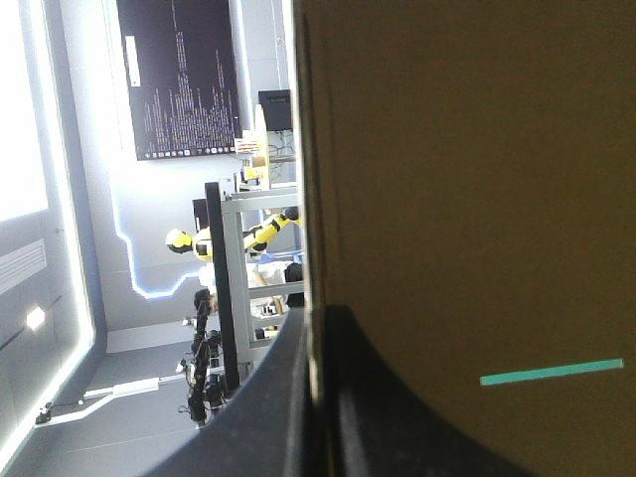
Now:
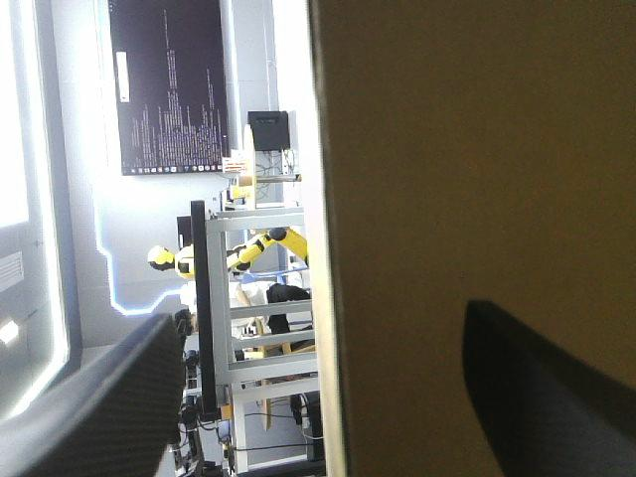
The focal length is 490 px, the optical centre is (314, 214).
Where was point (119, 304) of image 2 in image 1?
[141, 287]
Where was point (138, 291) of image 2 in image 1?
[158, 274]
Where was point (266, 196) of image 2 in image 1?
[280, 176]
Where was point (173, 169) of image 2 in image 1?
[186, 152]
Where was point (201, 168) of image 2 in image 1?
[214, 150]
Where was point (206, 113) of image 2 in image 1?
[216, 95]
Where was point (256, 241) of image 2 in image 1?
[272, 222]
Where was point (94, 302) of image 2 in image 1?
[116, 286]
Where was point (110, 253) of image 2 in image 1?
[129, 238]
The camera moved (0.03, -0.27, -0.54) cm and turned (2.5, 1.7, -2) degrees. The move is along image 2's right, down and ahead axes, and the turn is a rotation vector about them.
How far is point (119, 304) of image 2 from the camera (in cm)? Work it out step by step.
Same point in image 1: (141, 287)
Lens distortion: small
Without the rotation = (141, 287) rotated by (-2.5, -1.7, 2) degrees = (120, 303)
Parallax in x = 120 − 119 = 1 px, too small to triangulate
Depth by eye ≈ 489.4 cm
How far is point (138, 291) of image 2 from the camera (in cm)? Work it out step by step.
Same point in image 1: (158, 274)
Lens distortion: small
Without the rotation = (158, 274) rotated by (-2.5, -1.7, 2) degrees = (138, 291)
Parallax in x = 138 − 138 = 0 px, too small to triangulate
Depth by eye ≈ 489.9 cm
